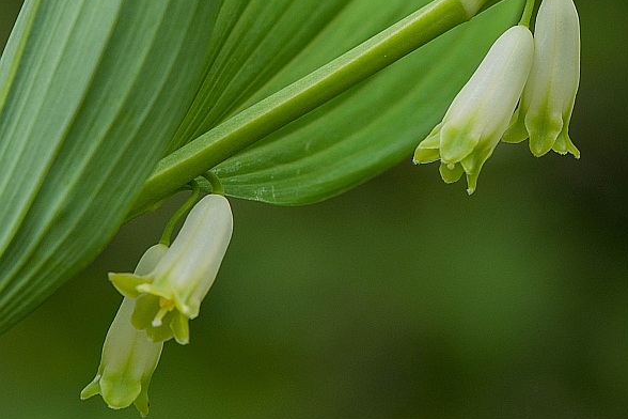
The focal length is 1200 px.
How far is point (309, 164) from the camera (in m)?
0.141
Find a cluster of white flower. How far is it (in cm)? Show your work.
Pixel: (161, 304)
Opposite edges: (104, 400), (223, 197)
Apparent span = √((223 − 104)² + (400 − 197)²) = 235 px
Real span ≈ 2.3 cm
Distance from the camera = focal length × real span / apparent span = 1200 × 2.3 / 235 = 11.7 cm
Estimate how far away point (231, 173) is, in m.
0.134
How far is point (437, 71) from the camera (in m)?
0.158
